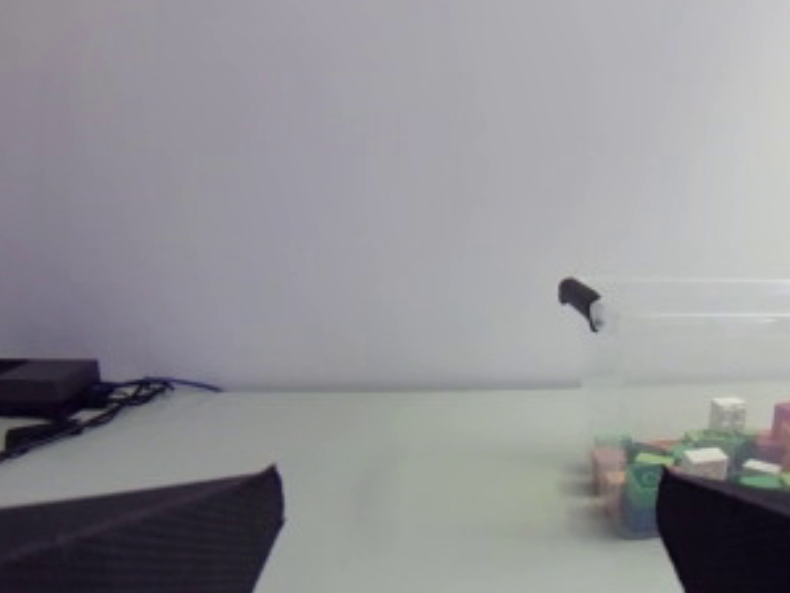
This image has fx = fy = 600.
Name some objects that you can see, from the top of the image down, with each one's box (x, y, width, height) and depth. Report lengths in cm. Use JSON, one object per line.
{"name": "colored toy block", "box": [708, 398, 37, 34], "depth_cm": 39.9}
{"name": "colored toy block", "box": [677, 448, 52, 32], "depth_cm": 41.1}
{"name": "colored toy block", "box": [624, 461, 40, 42], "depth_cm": 41.3}

